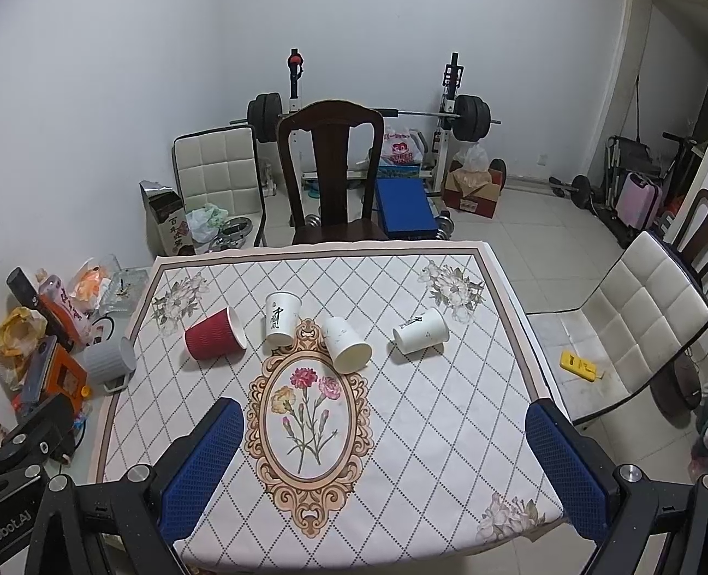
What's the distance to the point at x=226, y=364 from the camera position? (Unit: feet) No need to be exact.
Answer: 2 ft
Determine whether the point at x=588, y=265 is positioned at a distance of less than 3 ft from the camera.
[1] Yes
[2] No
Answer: [2] No
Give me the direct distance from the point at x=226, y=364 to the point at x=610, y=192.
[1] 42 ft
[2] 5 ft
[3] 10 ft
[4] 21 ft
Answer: [3] 10 ft
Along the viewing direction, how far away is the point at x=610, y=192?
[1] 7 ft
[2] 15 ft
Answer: [1] 7 ft
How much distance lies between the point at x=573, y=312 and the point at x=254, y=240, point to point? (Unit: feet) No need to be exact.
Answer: 4 ft
